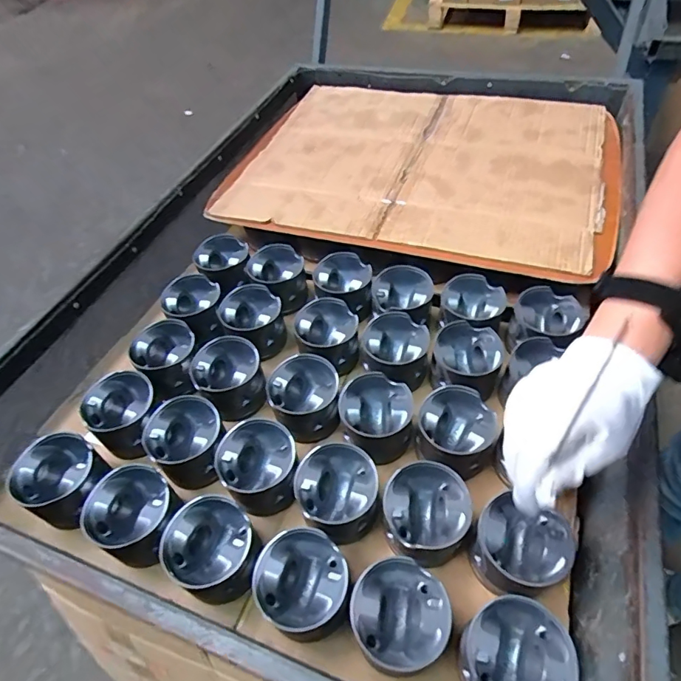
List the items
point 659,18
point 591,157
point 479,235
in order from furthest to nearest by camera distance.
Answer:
point 659,18, point 591,157, point 479,235

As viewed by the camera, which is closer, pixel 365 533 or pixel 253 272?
pixel 365 533

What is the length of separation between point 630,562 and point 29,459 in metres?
0.614

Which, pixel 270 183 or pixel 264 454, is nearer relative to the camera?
pixel 264 454

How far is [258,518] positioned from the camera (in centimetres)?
53.8

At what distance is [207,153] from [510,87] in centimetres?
63.7

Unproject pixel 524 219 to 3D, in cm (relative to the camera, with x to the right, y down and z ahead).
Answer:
(28.3, -18.6, 71.6)

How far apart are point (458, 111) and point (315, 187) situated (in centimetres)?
36.3

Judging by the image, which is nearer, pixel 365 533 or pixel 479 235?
pixel 365 533

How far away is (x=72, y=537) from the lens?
532 mm

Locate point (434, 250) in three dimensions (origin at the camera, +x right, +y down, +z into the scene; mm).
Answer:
(140, -135, 692)

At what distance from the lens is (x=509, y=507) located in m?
0.496

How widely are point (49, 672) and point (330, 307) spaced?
0.915 meters

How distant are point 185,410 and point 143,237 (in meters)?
0.322

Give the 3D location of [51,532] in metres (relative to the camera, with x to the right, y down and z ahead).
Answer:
(-0.332, 0.220, 0.534)

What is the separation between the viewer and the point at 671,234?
34.5cm

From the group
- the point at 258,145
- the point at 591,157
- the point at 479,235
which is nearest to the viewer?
the point at 479,235

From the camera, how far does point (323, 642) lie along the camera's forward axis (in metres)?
0.464

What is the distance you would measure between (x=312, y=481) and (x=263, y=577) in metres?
0.102

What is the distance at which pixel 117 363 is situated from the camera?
0.698m

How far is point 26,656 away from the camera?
38.08 inches

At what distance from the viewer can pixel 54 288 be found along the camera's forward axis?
5.790 ft

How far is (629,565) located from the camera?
382mm
